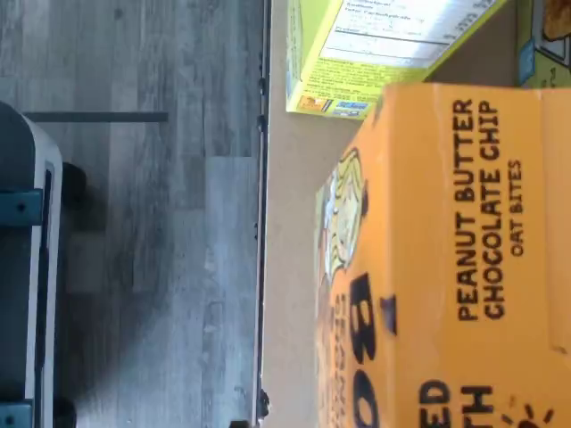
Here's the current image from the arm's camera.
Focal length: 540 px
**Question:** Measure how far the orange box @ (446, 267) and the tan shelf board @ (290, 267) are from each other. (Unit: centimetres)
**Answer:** Around 15.0 centimeters, point to point.

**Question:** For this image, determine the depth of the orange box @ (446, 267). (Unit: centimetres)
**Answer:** Approximately 11.3 centimeters.

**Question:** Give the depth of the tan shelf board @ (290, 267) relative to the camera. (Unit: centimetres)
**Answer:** It's roughly 25.8 centimeters from the lens.

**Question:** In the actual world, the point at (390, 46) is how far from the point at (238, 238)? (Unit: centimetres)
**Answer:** It comes to 80.1 centimeters.

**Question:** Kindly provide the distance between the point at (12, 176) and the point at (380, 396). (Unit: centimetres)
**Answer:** About 63.4 centimeters, straight-line.

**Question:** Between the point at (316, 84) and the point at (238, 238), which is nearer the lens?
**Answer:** It looks like the point at (316, 84) is nearer.

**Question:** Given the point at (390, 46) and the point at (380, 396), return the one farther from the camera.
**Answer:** The point at (390, 46) is further.

